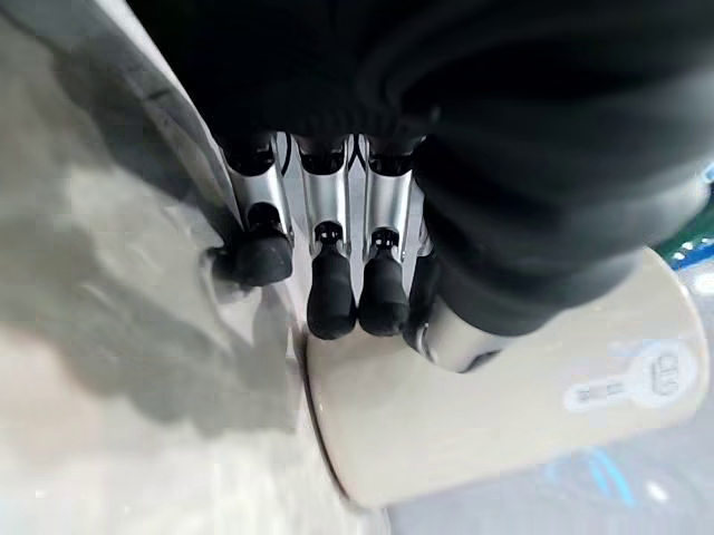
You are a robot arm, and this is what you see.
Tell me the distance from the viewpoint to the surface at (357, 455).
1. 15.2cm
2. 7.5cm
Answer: 1
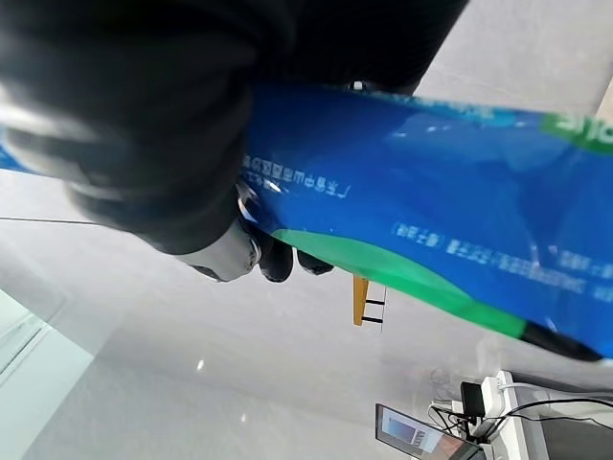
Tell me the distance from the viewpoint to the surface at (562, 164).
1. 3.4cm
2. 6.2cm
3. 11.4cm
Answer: 2
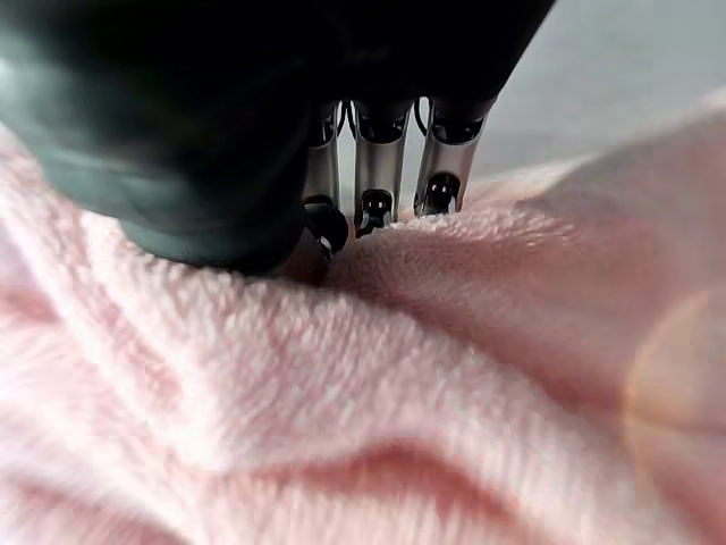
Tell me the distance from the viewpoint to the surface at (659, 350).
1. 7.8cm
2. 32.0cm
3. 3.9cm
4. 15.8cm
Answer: 4
